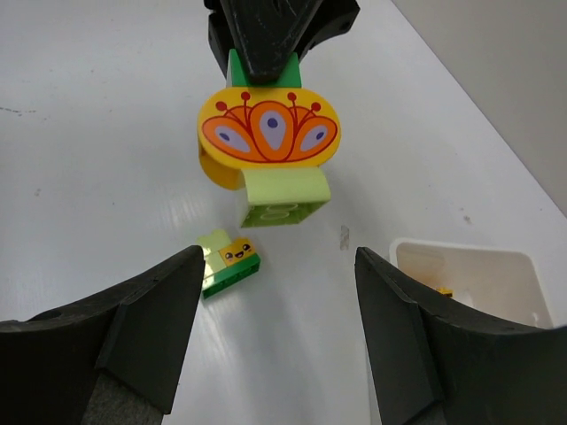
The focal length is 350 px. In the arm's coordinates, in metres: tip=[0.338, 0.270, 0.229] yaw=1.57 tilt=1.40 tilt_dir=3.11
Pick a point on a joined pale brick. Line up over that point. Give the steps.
Joined pale brick: pixel (285, 197)
Going straight down, the gripper lands at: (247, 341)
Gap right in the picture ~ -0.001 m
Gap up in the picture ~ 0.010 m
Picture right, in the arm's axes = (cos(yaw), sin(yaw)) = (cos(1.57), sin(1.57)) = (0.001, 1.000)
Picture up, in the arm's axes = (-sin(yaw), cos(yaw)) = (-1.000, 0.001)
Move = gap right * picture right + gap up * picture up = -0.001 * (0.001, 1.000) + 0.010 * (-1.000, 0.001) = (-0.010, -0.001) m
Target = tip + move = (0.338, 0.270) + (-0.010, -0.001) = (0.328, 0.269) m
Length of the move = sqrt((-0.010)**2 + (-0.001)**2) = 0.010 m
Lined up before the move (within 0.02 m)? 0.010 < 0.02, so yes
